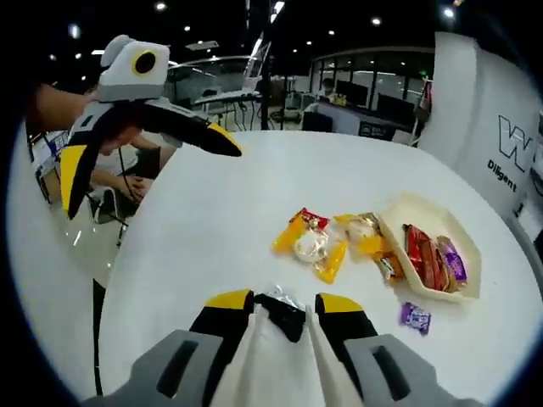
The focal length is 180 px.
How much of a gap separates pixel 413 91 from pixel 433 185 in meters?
3.368

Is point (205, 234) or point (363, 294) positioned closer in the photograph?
point (363, 294)

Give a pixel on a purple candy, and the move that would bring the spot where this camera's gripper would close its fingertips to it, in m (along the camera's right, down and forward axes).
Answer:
[415,317], offset (0.126, 0.054, -0.005)

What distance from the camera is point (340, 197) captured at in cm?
29.1

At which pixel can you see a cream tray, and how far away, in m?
(417,209), 0.259 m

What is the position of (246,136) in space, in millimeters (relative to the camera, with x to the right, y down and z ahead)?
(-111, -235, 518)

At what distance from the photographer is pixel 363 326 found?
0.217ft

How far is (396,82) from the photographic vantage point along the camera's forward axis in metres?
2.344

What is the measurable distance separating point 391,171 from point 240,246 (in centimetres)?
43.4

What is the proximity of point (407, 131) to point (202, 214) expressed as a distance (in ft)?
8.866

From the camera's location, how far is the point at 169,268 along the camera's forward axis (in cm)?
16.3

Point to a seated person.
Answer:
(127, 170)

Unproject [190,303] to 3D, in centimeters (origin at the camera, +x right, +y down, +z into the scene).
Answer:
(-8.7, 8.7, 13.8)

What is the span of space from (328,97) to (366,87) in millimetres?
689

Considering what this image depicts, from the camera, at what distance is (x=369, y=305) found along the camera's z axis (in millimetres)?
148

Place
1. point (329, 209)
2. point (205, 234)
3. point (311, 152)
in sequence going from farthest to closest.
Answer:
point (311, 152) > point (329, 209) > point (205, 234)

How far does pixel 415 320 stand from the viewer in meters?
0.120

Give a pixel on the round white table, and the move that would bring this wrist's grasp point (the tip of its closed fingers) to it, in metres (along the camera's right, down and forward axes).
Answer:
(221, 203), offset (-0.102, -0.067, 0.129)

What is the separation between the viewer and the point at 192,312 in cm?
13.1

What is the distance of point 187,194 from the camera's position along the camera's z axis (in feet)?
0.884

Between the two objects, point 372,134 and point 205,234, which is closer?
point 205,234
